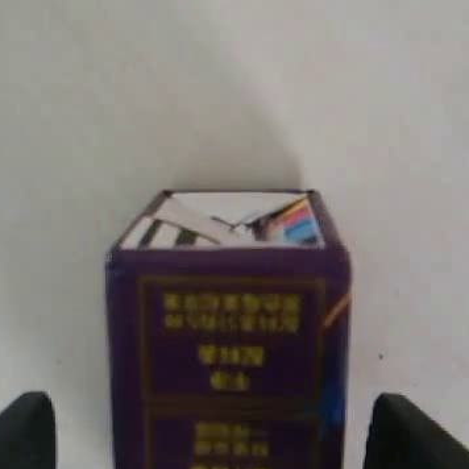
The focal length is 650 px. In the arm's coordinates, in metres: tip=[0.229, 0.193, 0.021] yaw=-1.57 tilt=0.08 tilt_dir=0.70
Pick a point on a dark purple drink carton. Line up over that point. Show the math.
Dark purple drink carton: at (232, 414)
Going straight down, the gripper lands at: (214, 438)
Offset right in the picture ≈ 0.003 m
Offset up in the picture ≈ 0.019 m
Picture right, in the arm's axes = (cos(yaw), sin(yaw)) = (cos(-1.57), sin(-1.57)) = (0.001, -1.000)
Picture up, in the arm's axes = (-sin(yaw), cos(yaw)) = (1.000, 0.001)
Move = offset right · picture right + offset up · picture up = 0.003 · (0.001, -1.000) + 0.019 · (1.000, 0.001) = (0.019, -0.003) m
Target = tip + move = (0.229, 0.193) + (0.019, -0.003) = (0.248, 0.190) m
Length of the move = √(0.019² + (-0.003)²) = 0.019 m
Lined up to begin with (within 0.02 m)? 0.019 < 0.02, so yes
